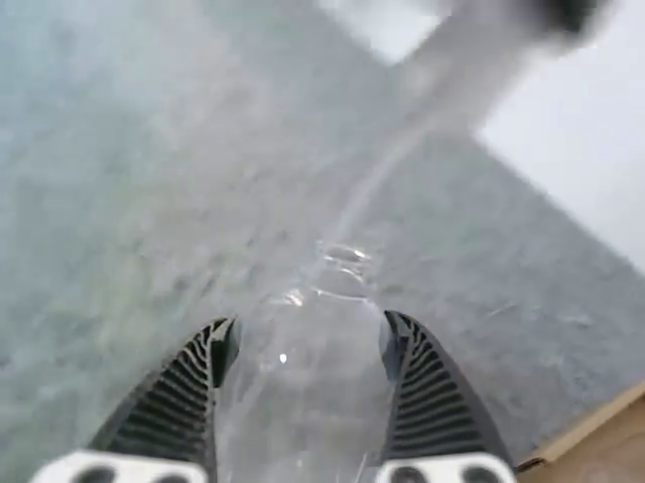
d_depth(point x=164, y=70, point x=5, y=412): 6.8 in
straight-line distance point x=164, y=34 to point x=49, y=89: 4.7 in
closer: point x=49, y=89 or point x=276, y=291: point x=276, y=291
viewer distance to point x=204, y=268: 10.5 in
